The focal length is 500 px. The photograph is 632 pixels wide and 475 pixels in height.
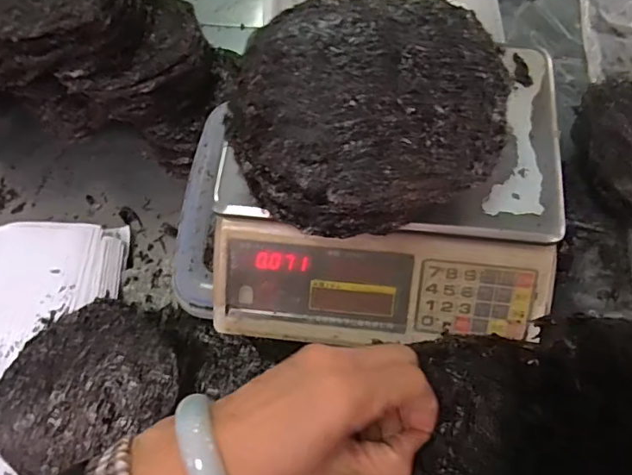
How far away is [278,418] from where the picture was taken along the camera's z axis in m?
0.224

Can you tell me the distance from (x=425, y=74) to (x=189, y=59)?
1.387 ft

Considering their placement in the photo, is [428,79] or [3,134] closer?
[428,79]

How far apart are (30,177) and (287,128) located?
0.600 metres

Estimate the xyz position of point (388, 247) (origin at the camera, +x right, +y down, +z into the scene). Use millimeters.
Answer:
(69, 10, 472)

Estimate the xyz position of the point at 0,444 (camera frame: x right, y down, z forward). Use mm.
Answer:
(-340, 224, 538)

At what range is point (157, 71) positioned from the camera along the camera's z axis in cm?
69.3

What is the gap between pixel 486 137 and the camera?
387 mm

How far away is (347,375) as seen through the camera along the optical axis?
0.228 metres

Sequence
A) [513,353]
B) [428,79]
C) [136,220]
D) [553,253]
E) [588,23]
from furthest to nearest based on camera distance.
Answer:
[136,220], [588,23], [553,253], [428,79], [513,353]

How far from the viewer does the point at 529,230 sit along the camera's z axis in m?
0.443

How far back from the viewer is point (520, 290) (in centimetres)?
46.6

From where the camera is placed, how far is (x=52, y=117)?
0.782 m

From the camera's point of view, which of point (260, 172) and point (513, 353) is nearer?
point (513, 353)

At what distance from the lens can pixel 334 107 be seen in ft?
1.288

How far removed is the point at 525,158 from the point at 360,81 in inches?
7.34

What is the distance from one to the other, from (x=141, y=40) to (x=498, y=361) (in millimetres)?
675

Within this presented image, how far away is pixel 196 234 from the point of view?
1.907 feet

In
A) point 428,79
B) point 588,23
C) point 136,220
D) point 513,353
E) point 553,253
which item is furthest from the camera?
point 136,220

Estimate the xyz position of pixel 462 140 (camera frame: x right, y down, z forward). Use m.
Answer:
(0.113, -0.074, 0.383)

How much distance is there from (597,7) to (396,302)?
528mm

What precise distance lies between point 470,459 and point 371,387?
82mm

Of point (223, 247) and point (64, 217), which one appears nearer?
point (223, 247)
